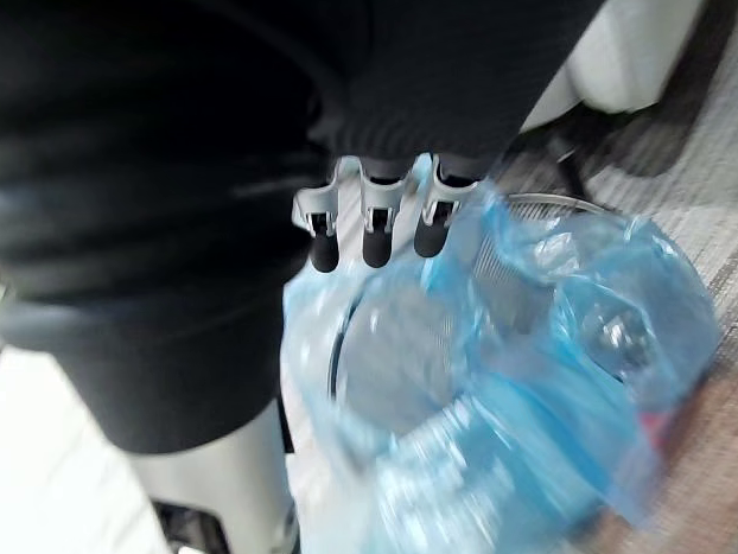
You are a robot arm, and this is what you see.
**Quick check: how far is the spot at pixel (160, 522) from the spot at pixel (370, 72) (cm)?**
around 10.0 cm

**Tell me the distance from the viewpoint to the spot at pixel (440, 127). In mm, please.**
around 69 mm

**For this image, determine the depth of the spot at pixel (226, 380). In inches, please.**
around 2.5 in

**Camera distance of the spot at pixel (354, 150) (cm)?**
around 7.1 cm

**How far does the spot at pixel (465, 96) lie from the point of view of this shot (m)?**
around 0.063 m

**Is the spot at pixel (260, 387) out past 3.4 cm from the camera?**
yes

